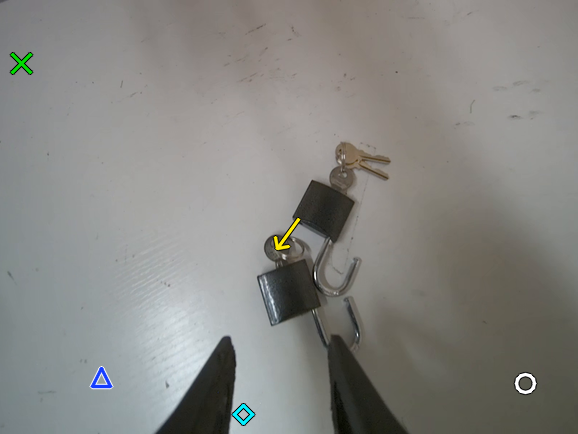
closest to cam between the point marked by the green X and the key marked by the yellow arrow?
That would be the key marked by the yellow arrow.
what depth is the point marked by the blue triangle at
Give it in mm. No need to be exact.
I'd say 146 millimetres.
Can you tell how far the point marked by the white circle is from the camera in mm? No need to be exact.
Roughly 146 millimetres from the viewpoint.
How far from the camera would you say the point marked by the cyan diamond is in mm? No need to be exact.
I'd say 142 millimetres.
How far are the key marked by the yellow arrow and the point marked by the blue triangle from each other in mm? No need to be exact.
They're about 129 millimetres apart.
